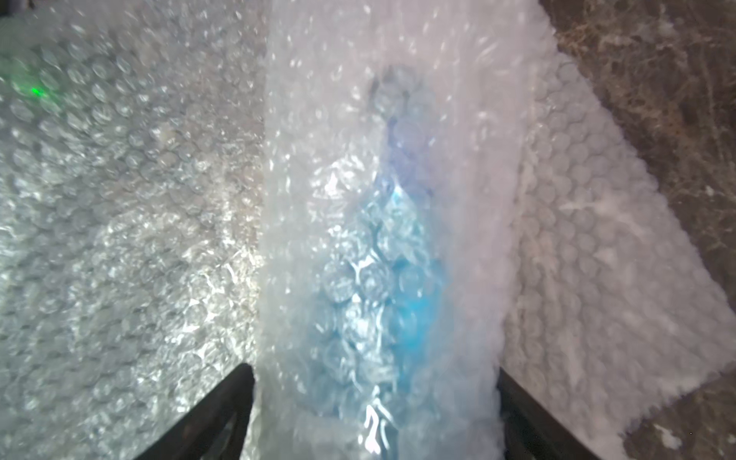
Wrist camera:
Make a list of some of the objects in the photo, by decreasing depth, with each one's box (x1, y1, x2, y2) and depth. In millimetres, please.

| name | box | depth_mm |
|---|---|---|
| clear bubble wrap sheet | [0, 0, 266, 460] | 139 |
| clear bubble wrap sheet | [503, 5, 736, 460] | 125 |

